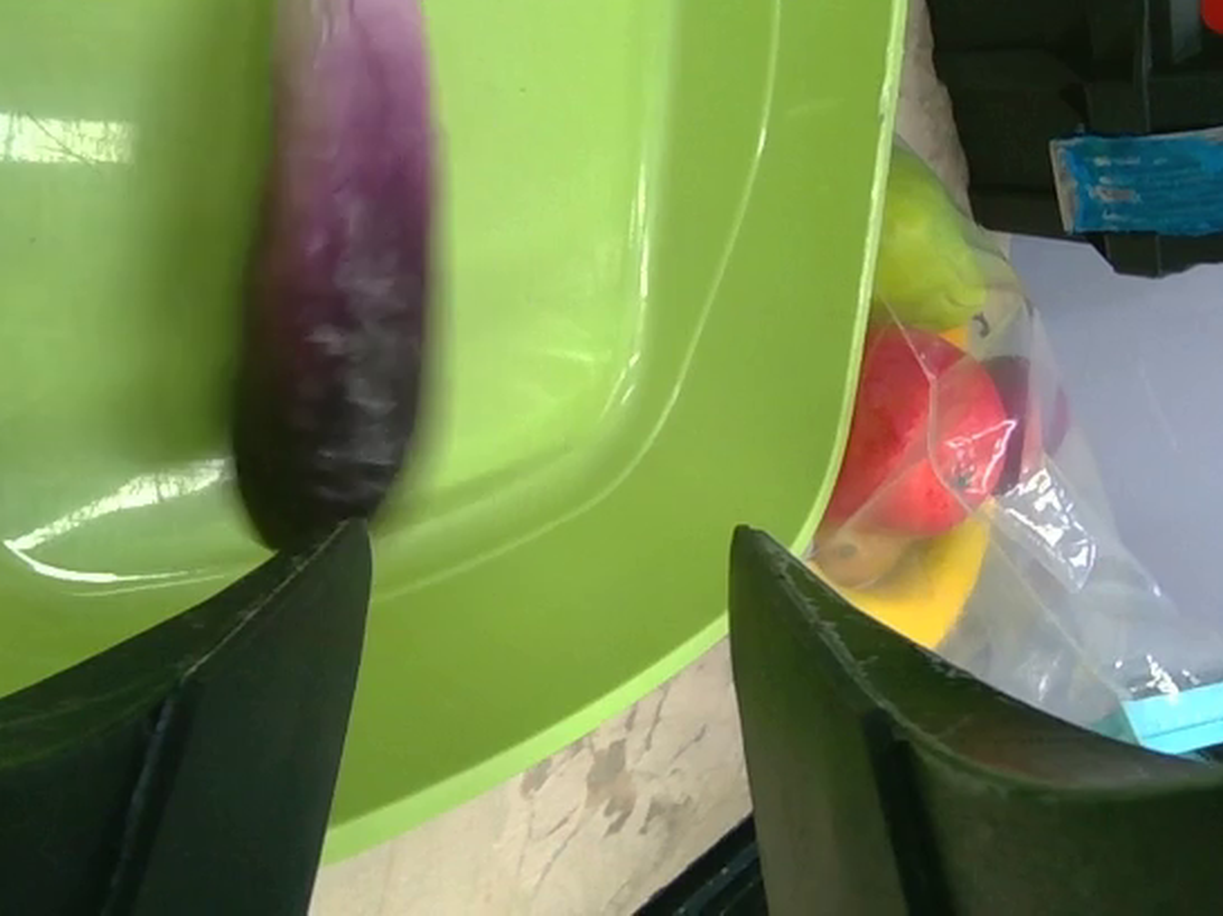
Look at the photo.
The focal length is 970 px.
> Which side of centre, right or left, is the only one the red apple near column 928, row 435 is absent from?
left
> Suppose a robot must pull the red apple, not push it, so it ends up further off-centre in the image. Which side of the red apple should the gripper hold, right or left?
right
